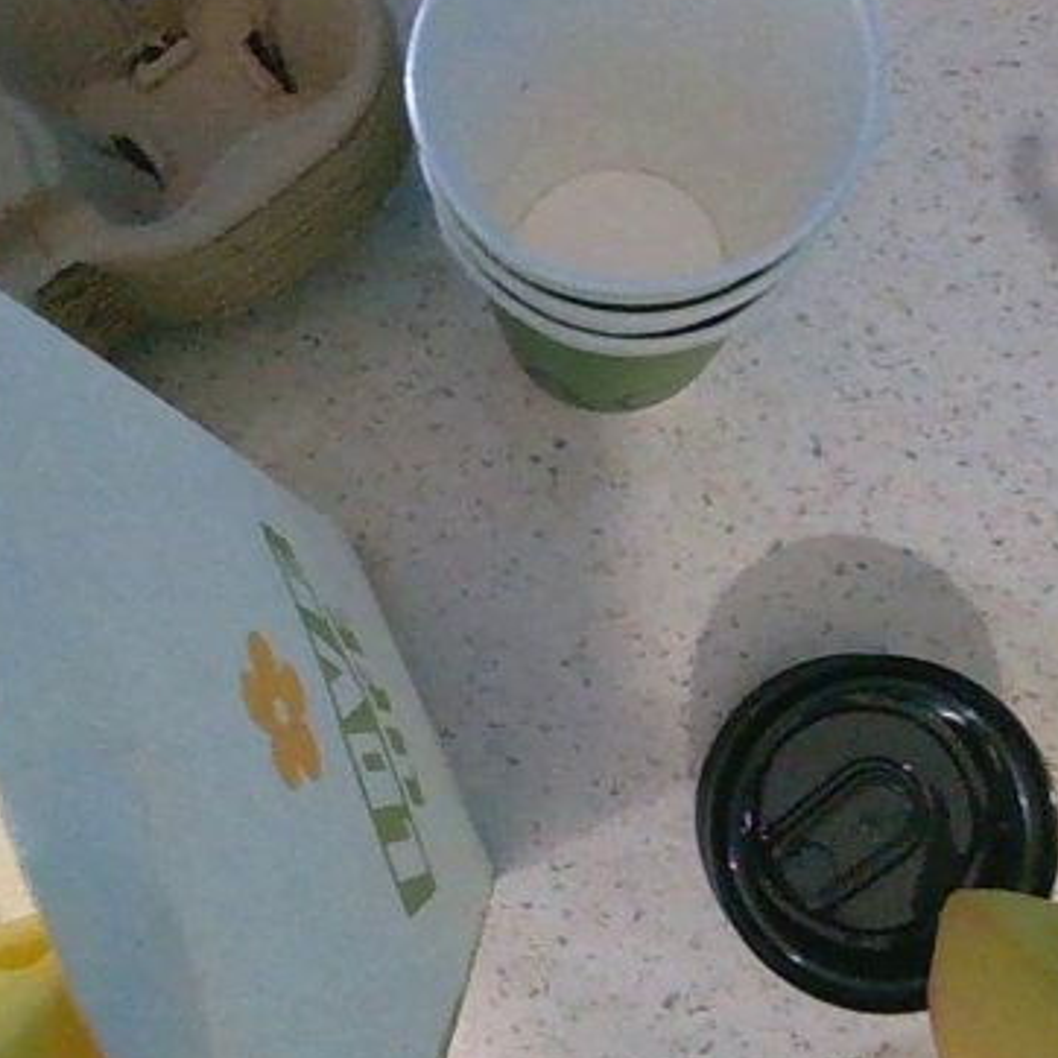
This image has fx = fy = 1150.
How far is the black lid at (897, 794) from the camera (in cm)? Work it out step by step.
Actual span ≈ 9.0 cm
Endpoints: (743, 934), (1001, 701)
Span in pixels = √((1001 − 743)² + (934 − 701)²) = 348 px
Distance = focal length × actual span / span in pixels = 1150 × 9.0 / 348 = 29.7 cm
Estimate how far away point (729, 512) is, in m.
0.346
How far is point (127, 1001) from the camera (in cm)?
8.2
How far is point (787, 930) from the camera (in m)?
0.298
